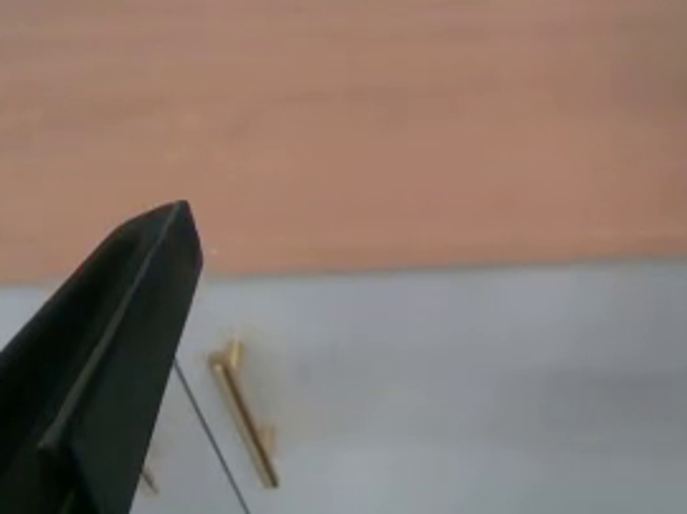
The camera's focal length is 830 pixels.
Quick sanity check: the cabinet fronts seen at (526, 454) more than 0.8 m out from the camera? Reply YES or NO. NO
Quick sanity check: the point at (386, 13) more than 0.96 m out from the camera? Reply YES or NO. NO
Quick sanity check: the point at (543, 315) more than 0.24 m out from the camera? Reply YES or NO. YES
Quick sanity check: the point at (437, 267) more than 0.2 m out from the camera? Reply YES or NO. YES
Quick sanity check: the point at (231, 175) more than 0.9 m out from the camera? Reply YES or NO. NO
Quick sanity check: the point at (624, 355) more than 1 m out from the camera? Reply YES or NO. NO
